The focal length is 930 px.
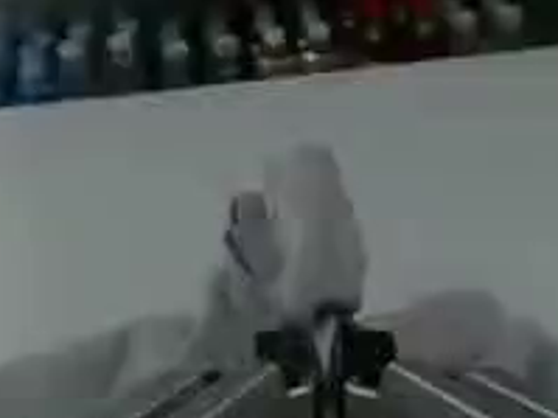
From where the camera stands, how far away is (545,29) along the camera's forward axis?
1391 mm

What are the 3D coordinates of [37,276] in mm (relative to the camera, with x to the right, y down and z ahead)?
(-105, 28, 405)

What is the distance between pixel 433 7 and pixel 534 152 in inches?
37.12

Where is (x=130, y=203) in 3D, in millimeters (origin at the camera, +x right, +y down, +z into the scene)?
(-73, -3, 456)

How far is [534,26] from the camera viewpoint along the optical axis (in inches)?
55.45

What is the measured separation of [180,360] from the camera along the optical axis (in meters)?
0.330

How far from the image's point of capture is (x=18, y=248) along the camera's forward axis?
425 mm

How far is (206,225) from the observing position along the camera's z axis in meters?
0.432

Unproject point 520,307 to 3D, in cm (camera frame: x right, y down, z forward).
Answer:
(9.2, 3.7, 36.0)

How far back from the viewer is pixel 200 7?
1.535 m

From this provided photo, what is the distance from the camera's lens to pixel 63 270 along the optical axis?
405mm

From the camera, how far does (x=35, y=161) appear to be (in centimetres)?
50.7

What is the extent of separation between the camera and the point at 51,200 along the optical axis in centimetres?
46.5

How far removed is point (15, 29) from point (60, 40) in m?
0.123

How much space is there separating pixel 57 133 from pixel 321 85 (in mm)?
165
